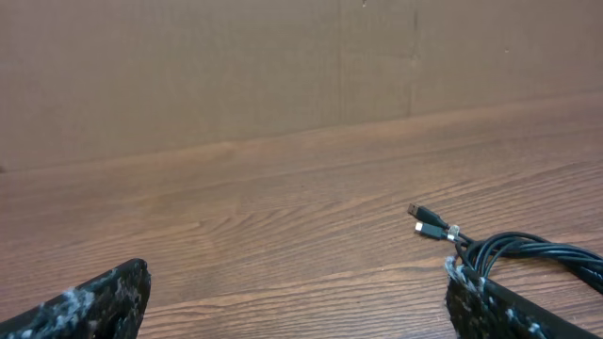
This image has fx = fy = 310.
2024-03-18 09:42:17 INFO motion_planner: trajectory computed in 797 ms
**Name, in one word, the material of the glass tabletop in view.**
Wood

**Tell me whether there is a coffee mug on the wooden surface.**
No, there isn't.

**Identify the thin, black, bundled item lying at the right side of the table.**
A cable

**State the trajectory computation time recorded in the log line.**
797 ms

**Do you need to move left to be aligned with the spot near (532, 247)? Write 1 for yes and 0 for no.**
0

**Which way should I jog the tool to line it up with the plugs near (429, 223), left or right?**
Right!

